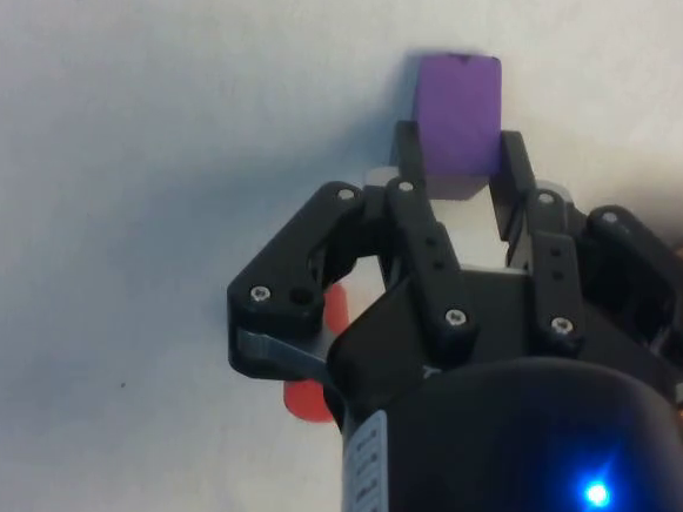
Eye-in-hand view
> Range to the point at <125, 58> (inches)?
about 9.9 in
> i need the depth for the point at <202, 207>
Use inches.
about 11.4 in
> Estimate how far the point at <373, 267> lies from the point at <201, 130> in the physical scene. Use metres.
about 0.096 m
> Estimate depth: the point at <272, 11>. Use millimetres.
about 245 mm
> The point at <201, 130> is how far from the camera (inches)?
about 10.6 in
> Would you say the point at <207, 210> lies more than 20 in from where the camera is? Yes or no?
no
